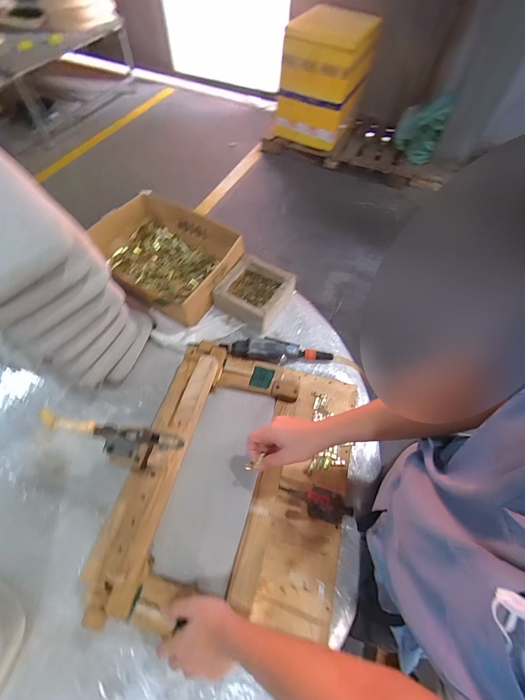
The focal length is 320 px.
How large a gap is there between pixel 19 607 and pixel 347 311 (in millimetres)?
1702

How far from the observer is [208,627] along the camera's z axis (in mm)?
472

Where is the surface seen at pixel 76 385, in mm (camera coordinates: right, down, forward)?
(-404, 76, 701)

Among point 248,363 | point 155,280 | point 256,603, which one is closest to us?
point 256,603

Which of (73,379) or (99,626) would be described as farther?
(73,379)

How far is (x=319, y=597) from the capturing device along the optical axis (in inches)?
22.57

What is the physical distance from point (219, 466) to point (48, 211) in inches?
21.38

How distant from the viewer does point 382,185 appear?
2.290 metres

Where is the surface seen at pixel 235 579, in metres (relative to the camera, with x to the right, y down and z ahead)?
(-0.046, 0.392, 0.551)

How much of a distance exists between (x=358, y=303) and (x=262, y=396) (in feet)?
4.301

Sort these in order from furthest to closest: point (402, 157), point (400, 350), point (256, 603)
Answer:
point (402, 157), point (400, 350), point (256, 603)

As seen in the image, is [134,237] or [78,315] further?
[134,237]

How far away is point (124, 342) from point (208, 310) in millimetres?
235

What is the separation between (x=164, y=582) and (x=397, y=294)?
67.38 inches

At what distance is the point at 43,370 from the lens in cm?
64.1

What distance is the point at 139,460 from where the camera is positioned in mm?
594

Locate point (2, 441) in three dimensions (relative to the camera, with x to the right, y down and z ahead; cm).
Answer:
(-57.8, 20.4, 71.8)

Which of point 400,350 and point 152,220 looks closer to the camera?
point 152,220

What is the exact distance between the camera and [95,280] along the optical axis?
0.571 m

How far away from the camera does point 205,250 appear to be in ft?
3.290

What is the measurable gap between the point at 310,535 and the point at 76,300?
2.008 ft

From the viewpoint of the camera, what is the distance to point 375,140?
7.341 ft

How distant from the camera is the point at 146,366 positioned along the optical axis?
83.3cm
